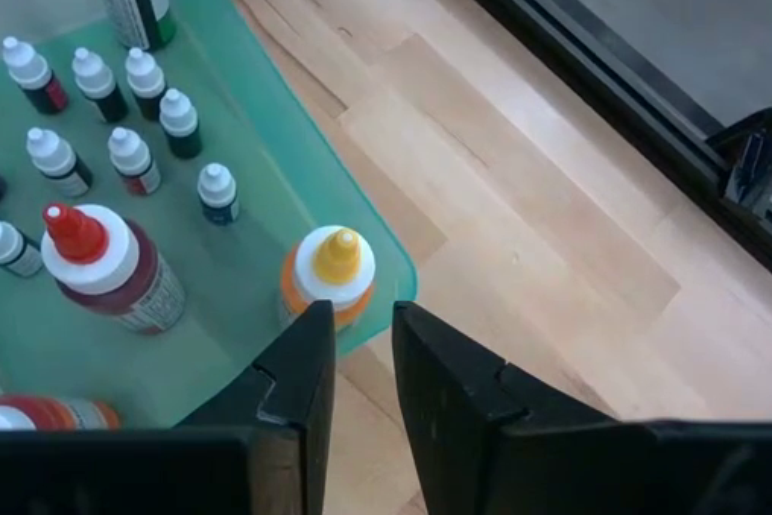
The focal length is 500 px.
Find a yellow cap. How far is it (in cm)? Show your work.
Position in the image: (339, 254)
Endpoints: (315, 255), (359, 255)
Apparent size = 359 − 315 = 44 px
Actual size ≈ 1.4 cm
Depth = focal length × actual size / apparent size = 500 × 1.4 / 44 = 15.9 cm
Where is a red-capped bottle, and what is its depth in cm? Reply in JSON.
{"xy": [113, 275], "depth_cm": 15.7}
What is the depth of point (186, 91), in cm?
28.5
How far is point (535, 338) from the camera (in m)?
0.27
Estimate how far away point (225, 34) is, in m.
0.30
